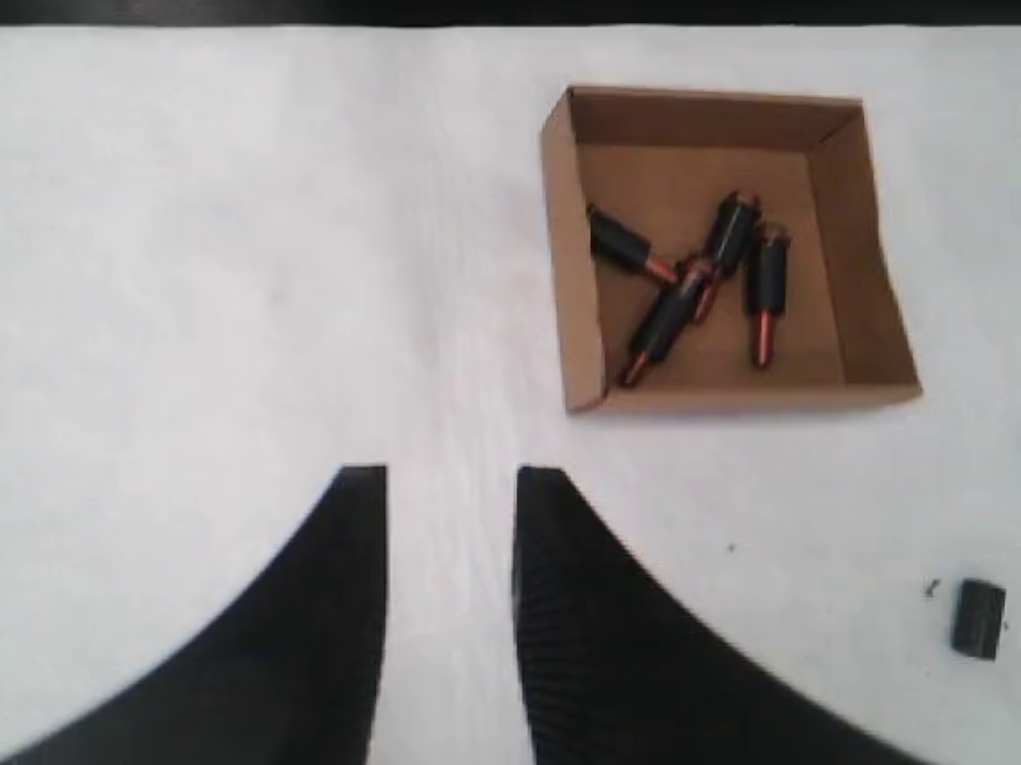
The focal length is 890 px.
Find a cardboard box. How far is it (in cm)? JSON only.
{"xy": [654, 157], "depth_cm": 46.7}
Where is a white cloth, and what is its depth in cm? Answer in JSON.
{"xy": [189, 270], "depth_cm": 40.2}
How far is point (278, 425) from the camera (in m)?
0.388
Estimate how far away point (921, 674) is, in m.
0.408
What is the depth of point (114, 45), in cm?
43.0
